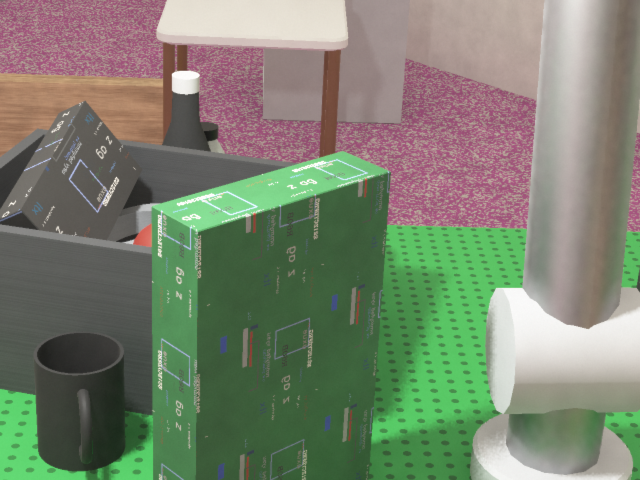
(1) Can you tell if the box near (73, 179) is more than 0.6 m away from the camera? Format: JSON
Solution: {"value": true}
(2) Check whether the distance from the camera to the mug near (80, 400) exceeds 2 m. Format: JSON
Solution: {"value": false}
(3) What's farther from the viewpoint: the spot at (388, 385) or the spot at (409, 249)? Format: JSON
Solution: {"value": "spot at (409, 249)"}
(4) Is the gap between the camera and the spot at (295, 477) smaller than 0.5 m? Format: JSON
Solution: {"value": false}
(5) which of the spot at (637, 465) and the spot at (422, 222) does the camera see from farther away
Format: JSON
Solution: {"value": "spot at (422, 222)"}
(6) Tell me how far it is between the box near (73, 179) and the mug near (80, 400). Report lengths in m. Format: JSON
Solution: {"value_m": 0.27}
(7) From this vantage point, how far off is the spot at (518, 452) in m? Format: JSON
Solution: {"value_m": 1.19}
